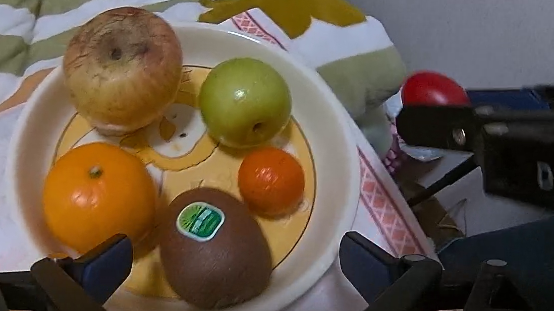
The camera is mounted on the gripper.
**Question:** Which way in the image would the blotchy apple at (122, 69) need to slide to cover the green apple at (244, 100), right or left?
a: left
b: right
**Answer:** b

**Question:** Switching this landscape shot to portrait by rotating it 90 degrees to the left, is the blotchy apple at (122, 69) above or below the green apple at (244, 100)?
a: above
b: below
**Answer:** b

